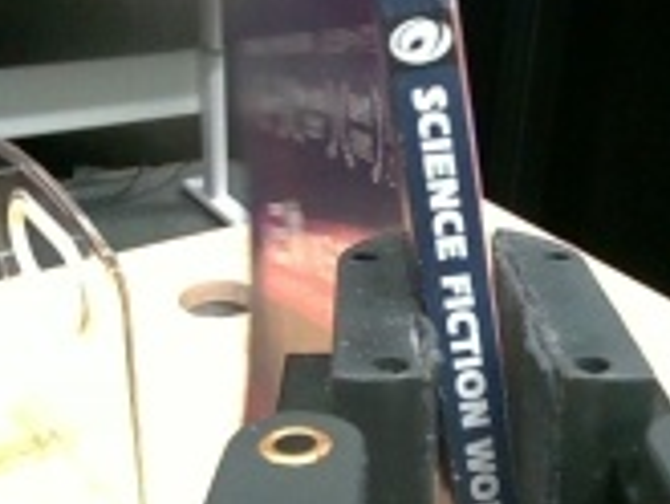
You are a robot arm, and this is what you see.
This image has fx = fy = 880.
depth of the spot at pixel (663, 83)
[m] Reply in plain English.
The range from the camera to the spot at pixel (663, 83) is 1.5 metres.
What's the distance to the spot at pixel (131, 172) from the camera position? [m] Reply in plain English.
The range from the camera to the spot at pixel (131, 172) is 2.3 metres.
Depth-wise, which is further back, the spot at pixel (136, 278) or the spot at pixel (550, 6)? Reply in plain English.
Of the two, the spot at pixel (136, 278) and the spot at pixel (550, 6), the farther is the spot at pixel (550, 6).
